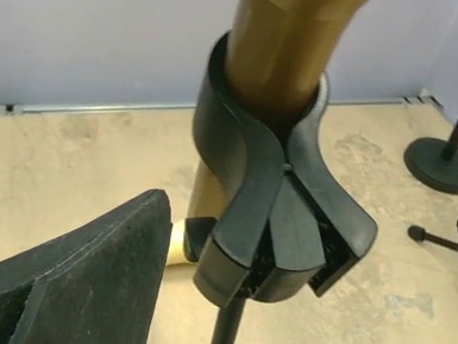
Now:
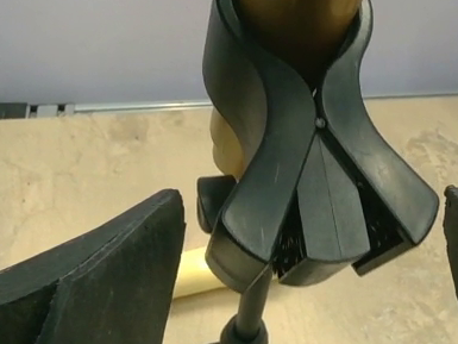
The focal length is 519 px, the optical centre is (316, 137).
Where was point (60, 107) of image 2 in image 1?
[8, 107]
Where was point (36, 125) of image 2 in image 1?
out of view
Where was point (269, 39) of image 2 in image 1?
moved
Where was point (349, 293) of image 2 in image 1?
hidden
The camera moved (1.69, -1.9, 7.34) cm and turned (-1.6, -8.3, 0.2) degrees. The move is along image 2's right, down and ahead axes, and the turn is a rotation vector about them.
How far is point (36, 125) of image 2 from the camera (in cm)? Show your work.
Match in image 1: out of view, so can't triangulate
Depth by eye ≈ 55.8 cm
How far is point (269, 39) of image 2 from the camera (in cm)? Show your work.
Match in image 1: it moved, so can't triangulate
Depth by eye ≈ 13.3 cm
